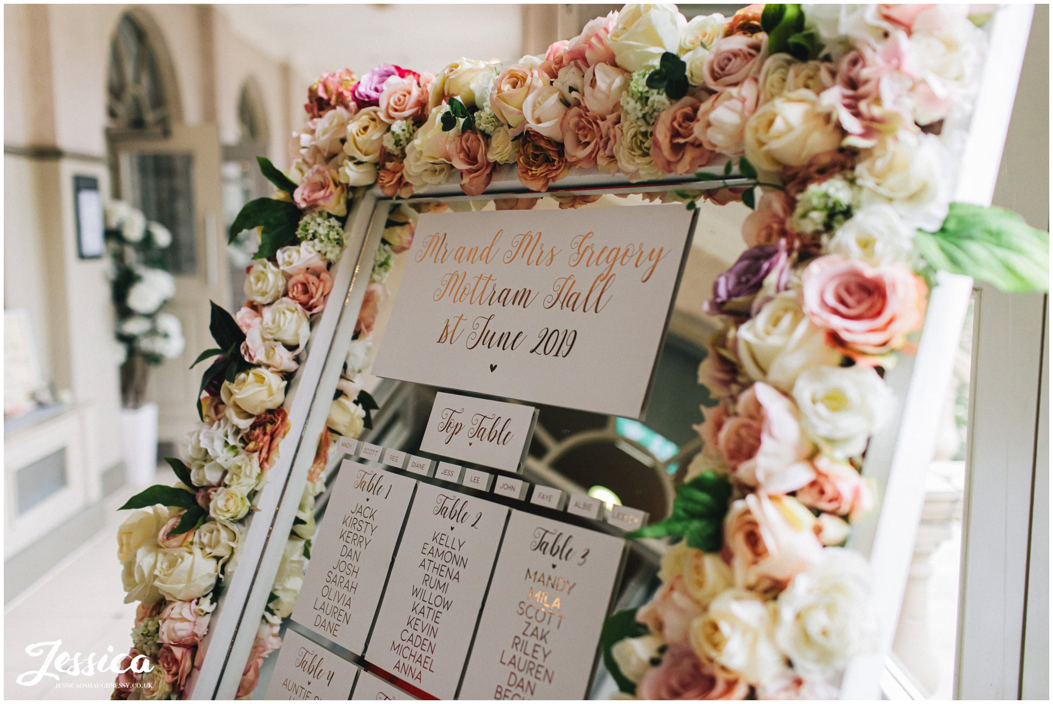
(1) how long is the name card near (537, 304)
Tell me briefly.
Solution: Roughly 25.5 centimetres at its longest.
